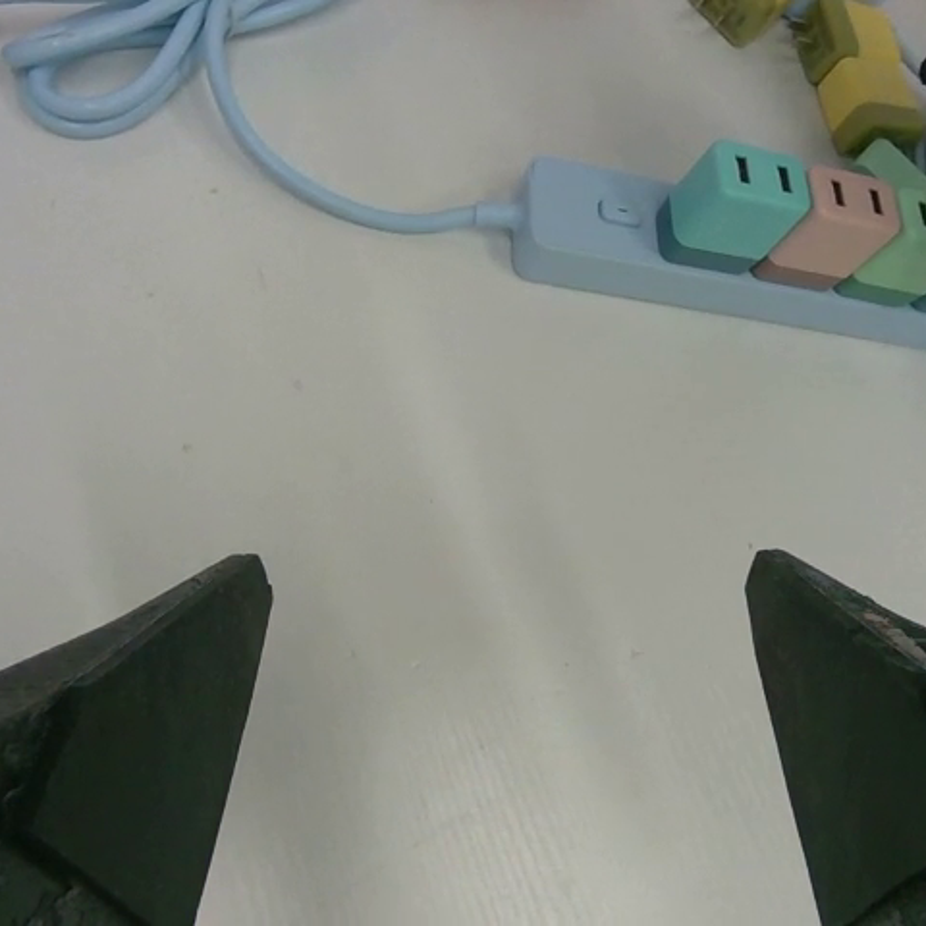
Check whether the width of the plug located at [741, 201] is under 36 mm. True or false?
False

